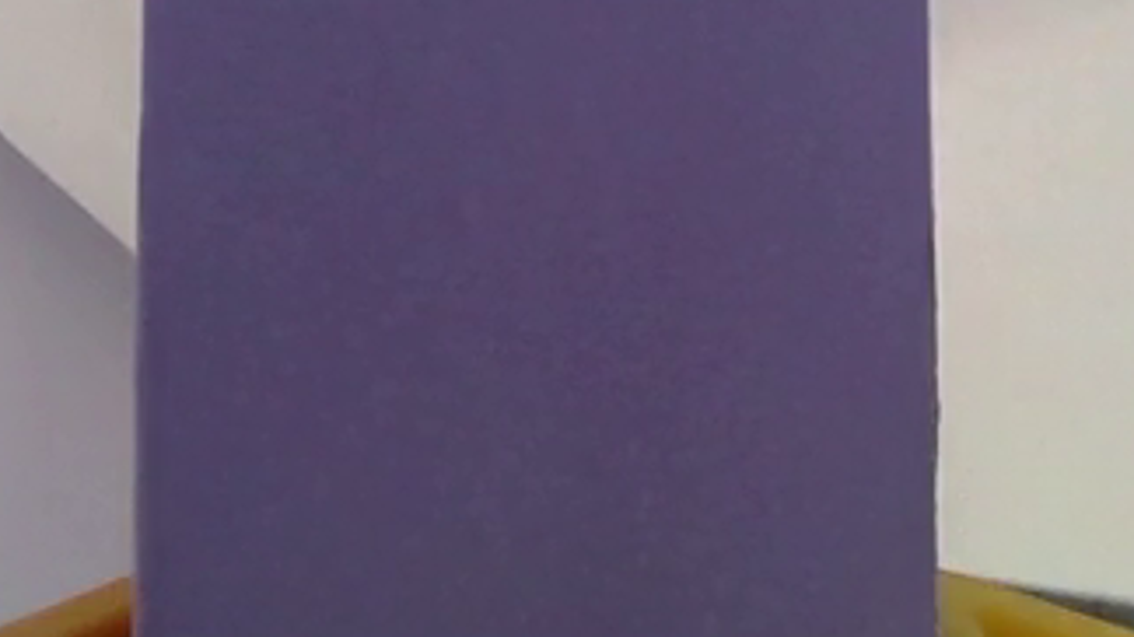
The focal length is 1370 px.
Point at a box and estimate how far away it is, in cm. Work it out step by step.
Position in the image: (530, 166)
Endpoints: (141, 245), (932, 245)
Apparent span = 932 - 141 = 791 px
Real span: about 3.8 cm
Depth = focal length * real span / apparent span = 1370 * 3.8 / 791 = 6.6 cm
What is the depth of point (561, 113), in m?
0.065
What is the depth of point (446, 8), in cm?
6.5
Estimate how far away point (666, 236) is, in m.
0.066
